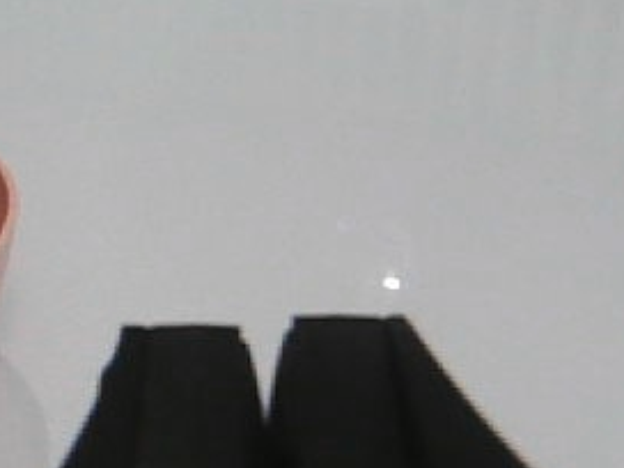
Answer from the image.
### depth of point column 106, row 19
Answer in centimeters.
Roughly 62.8cm.

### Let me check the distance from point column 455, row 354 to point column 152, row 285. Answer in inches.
My estimate is 4.4in.

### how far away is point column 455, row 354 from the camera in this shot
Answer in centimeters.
That's 40.5cm.

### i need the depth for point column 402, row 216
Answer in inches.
18.8in, roughly.

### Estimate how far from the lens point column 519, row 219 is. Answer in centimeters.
Maybe 48.1cm.

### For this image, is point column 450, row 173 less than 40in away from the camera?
Yes

